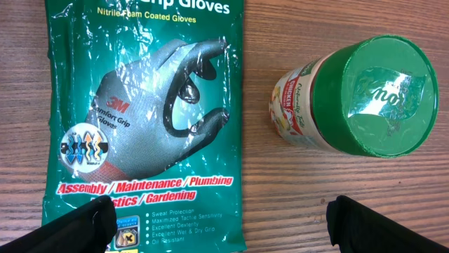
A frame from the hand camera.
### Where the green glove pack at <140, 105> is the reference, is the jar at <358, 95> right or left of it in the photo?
Right.

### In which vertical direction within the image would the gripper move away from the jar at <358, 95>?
Down.

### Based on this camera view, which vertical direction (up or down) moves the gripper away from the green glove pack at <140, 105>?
Down.

